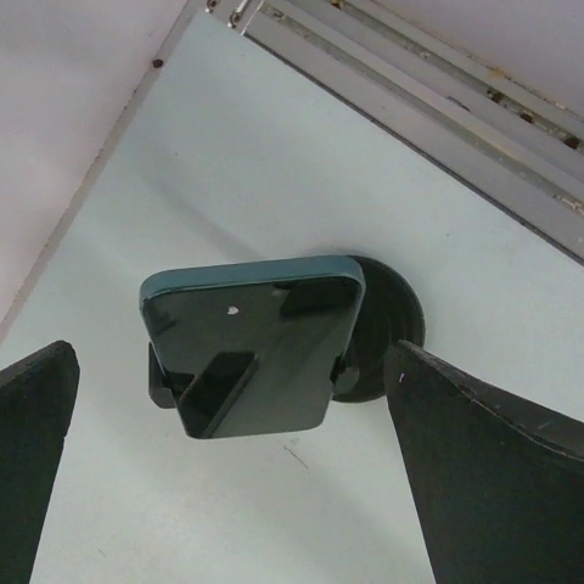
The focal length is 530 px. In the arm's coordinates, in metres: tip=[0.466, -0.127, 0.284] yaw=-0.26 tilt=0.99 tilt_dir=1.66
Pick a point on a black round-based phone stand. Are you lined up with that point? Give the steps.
Black round-based phone stand: pixel (388, 318)
Spot straight below the gripper: (286, 344)
Gap right in the image ≈ -0.007 m, after correcting for the viewing angle (in raw pixels, the point is right of the landing spot)
Gap up in the image ≈ 0.002 m
Image right, in the arm's axes = (cos(yaw), sin(yaw)) = (cos(-0.26), sin(-0.26)) = (0.966, -0.257)
Image up, in the arm's axes = (-sin(yaw), cos(yaw)) = (0.257, 0.966)
Move = gap right · image right + gap up · image up = -0.007 · (0.966, -0.257) + 0.002 · (0.257, 0.966) = (-0.006, 0.004) m
New position = tip + move = (0.466, -0.127) + (-0.006, 0.004) = (0.460, -0.123) m
Distance to move = √((-0.006)² + 0.004²) = 0.007 m
Lined up (within 0.02 m)? 0.007 < 0.02, so yes
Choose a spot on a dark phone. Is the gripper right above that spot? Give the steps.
Dark phone: pixel (253, 343)
Spot straight below the gripper: (286, 344)
Gap right in the image ≈ -0.010 m
Gap up in the image ≈ 0.000 m
Image right, in the arm's axes = (cos(yaw), sin(yaw)) = (cos(-0.26), sin(-0.26)) = (0.966, -0.257)
Image up, in the arm's axes = (-sin(yaw), cos(yaw)) = (0.257, 0.966)
Move = gap right · image right + gap up · image up = -0.010 · (0.966, -0.257) + 0.000 · (0.257, 0.966) = (-0.010, 0.003) m
New position = tip + move = (0.466, -0.127) + (-0.010, 0.003) = (0.456, -0.124) m
Distance to move = √((-0.010)² + 0.003²) = 0.010 m
Lined up (within 0.02 m)? 0.010 < 0.02, so yes
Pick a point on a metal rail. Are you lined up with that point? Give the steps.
Metal rail: pixel (501, 135)
Spot straight below the gripper: (286, 344)
Gap right in the image ≈ 0.070 m
Gap up in the image ≈ 0.134 m
Image right, in the arm's axes = (cos(yaw), sin(yaw)) = (cos(-0.26), sin(-0.26)) = (0.966, -0.257)
Image up, in the arm's axes = (-sin(yaw), cos(yaw)) = (0.257, 0.966)
Move = gap right · image right + gap up · image up = 0.070 · (0.966, -0.257) + 0.134 · (0.257, 0.966) = (0.102, 0.111) m
New position = tip + move = (0.466, -0.127) + (0.102, 0.111) = (0.568, -0.016) m
Distance to move = √(0.102² + 0.111²) = 0.151 m
Lined up (within 0.02 m)? 0.151 ≥ 0.02, so no
